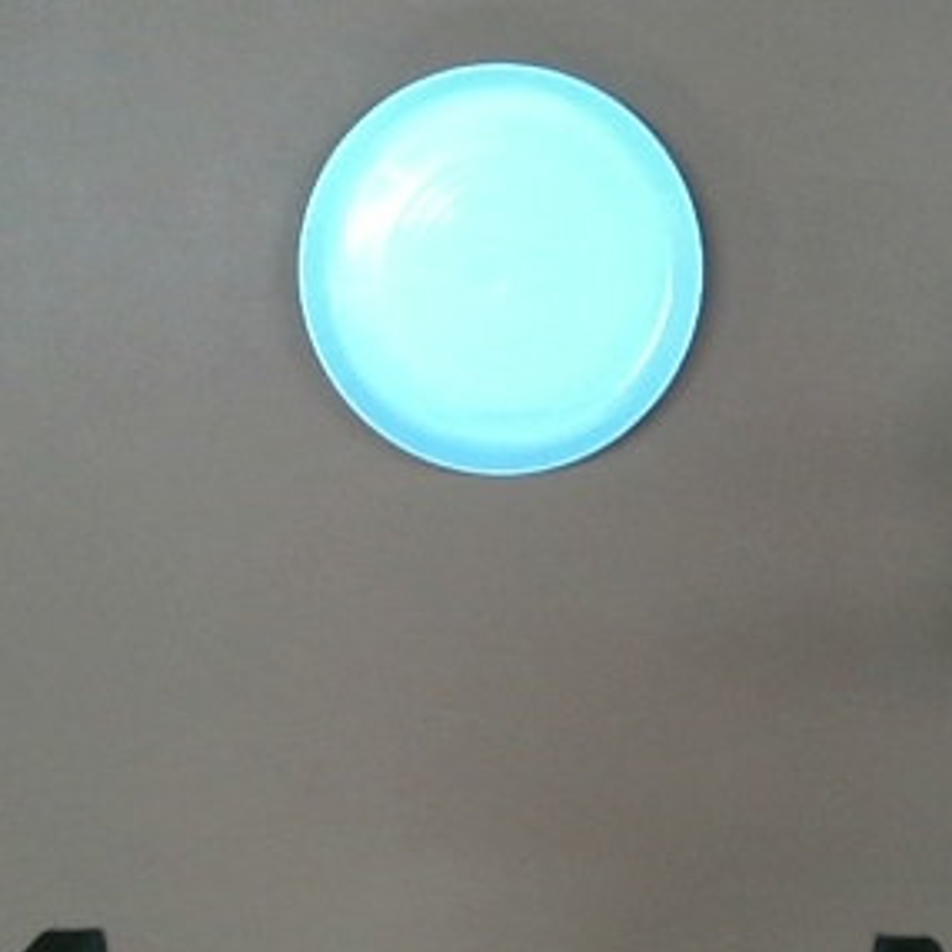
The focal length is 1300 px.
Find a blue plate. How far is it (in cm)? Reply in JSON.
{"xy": [504, 224], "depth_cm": 59.8}
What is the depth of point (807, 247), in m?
0.605
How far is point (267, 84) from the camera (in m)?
0.598
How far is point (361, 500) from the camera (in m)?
0.632
